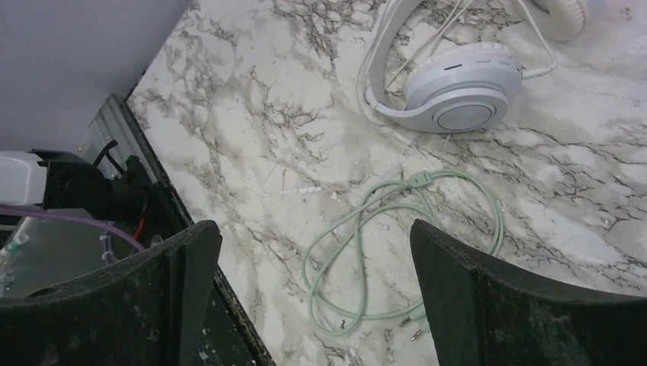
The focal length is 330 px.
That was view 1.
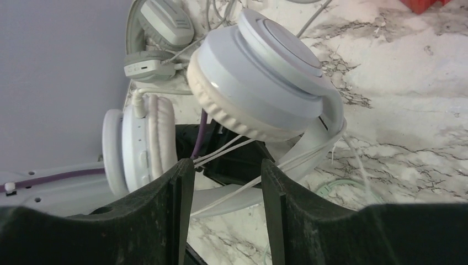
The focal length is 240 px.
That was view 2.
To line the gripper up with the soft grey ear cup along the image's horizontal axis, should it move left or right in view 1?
right
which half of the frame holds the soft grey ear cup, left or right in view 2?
left
